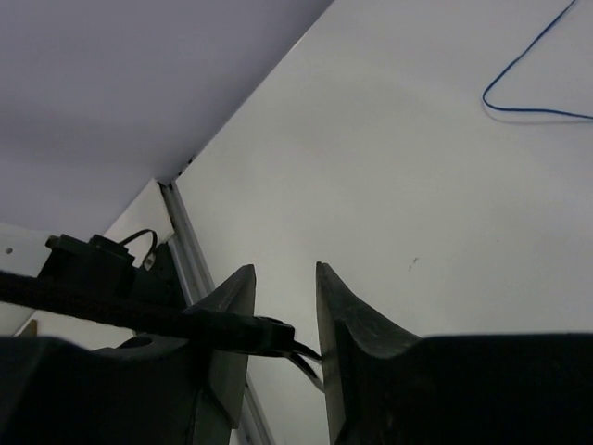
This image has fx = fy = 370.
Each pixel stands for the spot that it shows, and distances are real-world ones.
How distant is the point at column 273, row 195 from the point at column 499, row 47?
28.0cm.
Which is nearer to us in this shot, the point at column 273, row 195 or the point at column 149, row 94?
The point at column 273, row 195.
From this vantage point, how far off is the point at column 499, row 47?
34.4cm.
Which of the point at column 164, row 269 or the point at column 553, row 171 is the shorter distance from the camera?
The point at column 553, row 171.
